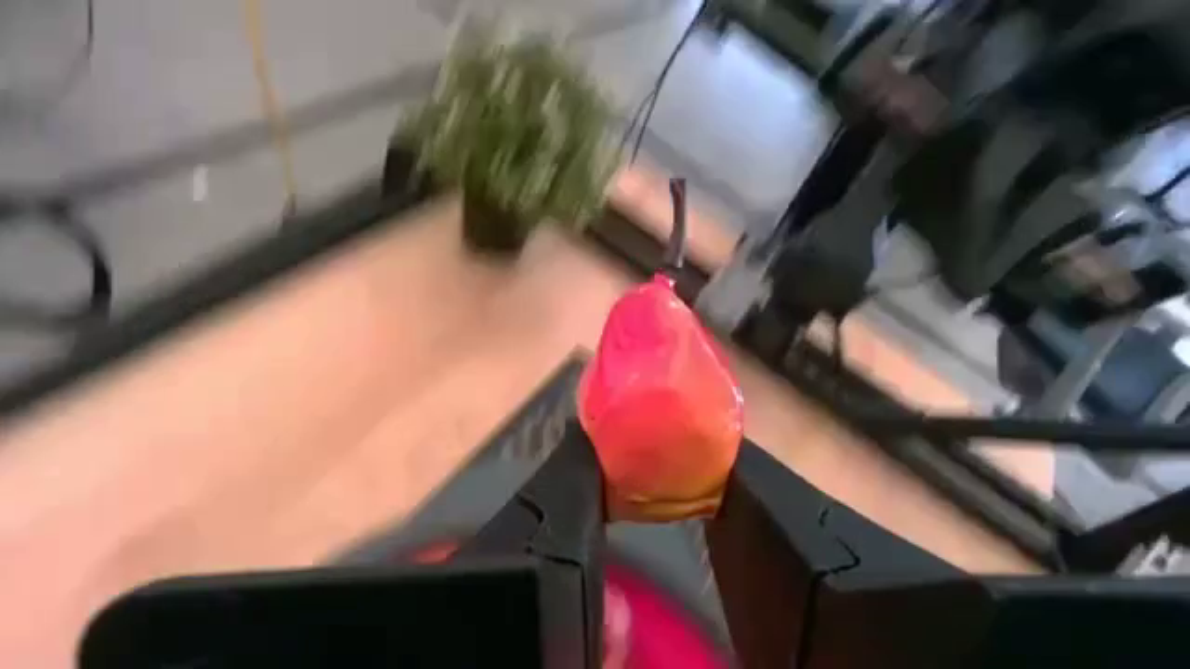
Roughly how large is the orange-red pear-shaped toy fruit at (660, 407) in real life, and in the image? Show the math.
Real size ≈ 3.7 cm
Endpoints: (626, 297), (693, 515)
Size in pixels = √((693 − 626)² + (515 − 297)²) = 228 px
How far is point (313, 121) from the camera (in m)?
2.14
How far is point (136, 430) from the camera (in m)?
0.41
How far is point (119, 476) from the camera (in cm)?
39.2
